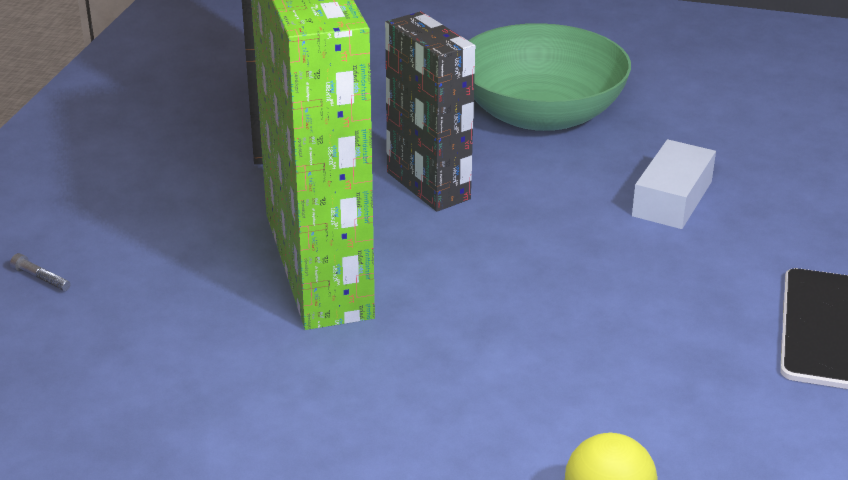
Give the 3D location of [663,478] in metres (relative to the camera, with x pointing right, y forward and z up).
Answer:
(0.182, 1.038, -0.181)

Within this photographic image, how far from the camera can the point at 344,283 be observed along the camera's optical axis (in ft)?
3.84

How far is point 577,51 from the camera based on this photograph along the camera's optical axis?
5.098ft

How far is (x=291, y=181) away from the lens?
113.1cm

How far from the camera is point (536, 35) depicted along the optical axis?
156.2cm

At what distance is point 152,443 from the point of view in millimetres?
1067

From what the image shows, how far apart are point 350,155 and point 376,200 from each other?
263mm

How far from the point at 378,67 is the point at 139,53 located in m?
0.29

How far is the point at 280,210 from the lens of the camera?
1.23 metres

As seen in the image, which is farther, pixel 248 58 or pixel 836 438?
pixel 248 58

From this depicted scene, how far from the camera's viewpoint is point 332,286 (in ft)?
3.83

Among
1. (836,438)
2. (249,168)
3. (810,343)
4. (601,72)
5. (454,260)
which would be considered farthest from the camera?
(601,72)

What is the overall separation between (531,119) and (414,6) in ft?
1.26

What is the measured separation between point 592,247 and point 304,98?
1.193ft

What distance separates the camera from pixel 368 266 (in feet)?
3.83

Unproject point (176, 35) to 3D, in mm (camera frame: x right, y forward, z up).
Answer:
(-304, 1673, 251)

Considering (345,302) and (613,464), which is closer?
(613,464)
